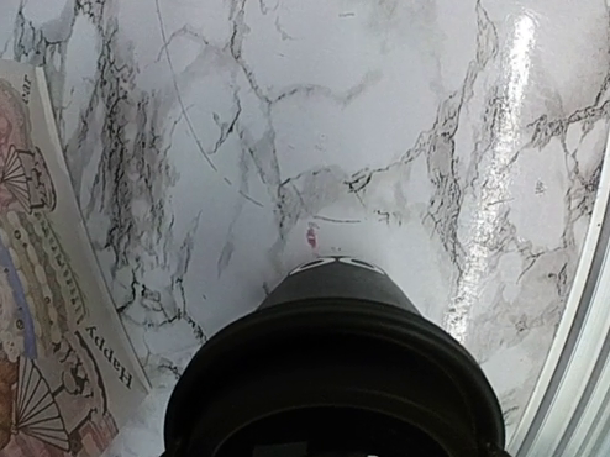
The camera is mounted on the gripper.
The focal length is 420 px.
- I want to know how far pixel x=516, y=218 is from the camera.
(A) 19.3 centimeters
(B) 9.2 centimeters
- A
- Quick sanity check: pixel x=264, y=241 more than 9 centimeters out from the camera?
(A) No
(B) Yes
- B
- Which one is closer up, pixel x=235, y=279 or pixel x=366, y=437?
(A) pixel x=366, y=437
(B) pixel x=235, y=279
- A
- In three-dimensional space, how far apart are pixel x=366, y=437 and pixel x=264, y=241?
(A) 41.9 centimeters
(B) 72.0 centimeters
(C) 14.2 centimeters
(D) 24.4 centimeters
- C
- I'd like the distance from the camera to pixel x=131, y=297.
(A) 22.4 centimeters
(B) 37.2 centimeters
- A
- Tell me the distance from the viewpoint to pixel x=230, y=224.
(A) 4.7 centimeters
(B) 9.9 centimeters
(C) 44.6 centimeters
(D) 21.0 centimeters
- D
